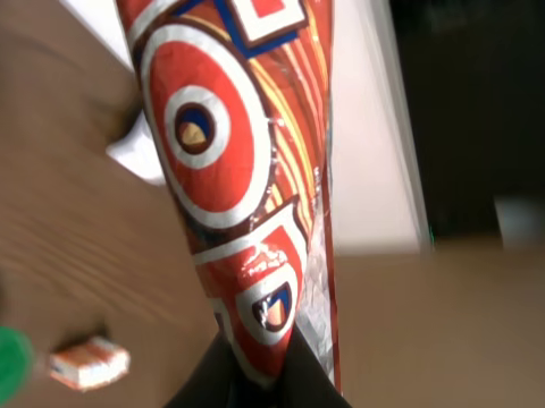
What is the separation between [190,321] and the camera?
0.653 metres

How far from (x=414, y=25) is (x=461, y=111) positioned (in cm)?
22.6

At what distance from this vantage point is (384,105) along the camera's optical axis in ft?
1.998

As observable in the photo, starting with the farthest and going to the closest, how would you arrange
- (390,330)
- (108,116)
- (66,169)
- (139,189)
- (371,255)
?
(371,255), (390,330), (139,189), (108,116), (66,169)

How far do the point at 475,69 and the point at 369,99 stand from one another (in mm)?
212

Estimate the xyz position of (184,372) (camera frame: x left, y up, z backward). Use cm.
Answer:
(15.3, -29.2, -62.7)

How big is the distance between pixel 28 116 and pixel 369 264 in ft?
3.171

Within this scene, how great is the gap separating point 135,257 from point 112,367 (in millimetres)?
163

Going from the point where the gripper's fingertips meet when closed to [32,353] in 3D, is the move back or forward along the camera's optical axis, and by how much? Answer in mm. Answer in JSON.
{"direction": "forward", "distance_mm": 295}

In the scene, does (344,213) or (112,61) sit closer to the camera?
(112,61)

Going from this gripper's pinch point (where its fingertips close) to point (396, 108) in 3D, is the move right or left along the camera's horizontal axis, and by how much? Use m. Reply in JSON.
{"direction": "right", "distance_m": 0.210}

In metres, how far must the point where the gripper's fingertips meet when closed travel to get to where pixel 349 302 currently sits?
1.063

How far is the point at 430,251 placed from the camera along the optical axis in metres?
1.091

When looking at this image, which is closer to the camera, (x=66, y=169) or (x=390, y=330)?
(x=66, y=169)

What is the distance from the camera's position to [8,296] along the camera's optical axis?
37.3 cm

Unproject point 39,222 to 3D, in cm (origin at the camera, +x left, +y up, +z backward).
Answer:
(27.1, -2.2, -41.1)

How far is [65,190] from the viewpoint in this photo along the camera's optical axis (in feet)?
1.462

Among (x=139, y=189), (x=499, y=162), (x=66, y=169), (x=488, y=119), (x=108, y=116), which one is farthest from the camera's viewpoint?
(x=499, y=162)

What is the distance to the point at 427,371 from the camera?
953mm

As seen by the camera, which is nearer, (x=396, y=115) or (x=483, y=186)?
(x=396, y=115)

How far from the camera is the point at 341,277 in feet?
3.750

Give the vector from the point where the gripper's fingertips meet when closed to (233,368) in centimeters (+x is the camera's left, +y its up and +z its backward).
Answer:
(0.1, 0.3, 2.6)

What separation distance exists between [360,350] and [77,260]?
0.826 metres

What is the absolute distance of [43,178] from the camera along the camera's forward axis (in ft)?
1.384

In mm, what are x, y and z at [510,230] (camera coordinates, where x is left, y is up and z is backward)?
(-660, -75, -1055)

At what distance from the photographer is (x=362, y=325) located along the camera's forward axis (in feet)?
3.470

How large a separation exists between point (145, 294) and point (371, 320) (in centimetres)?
71.4
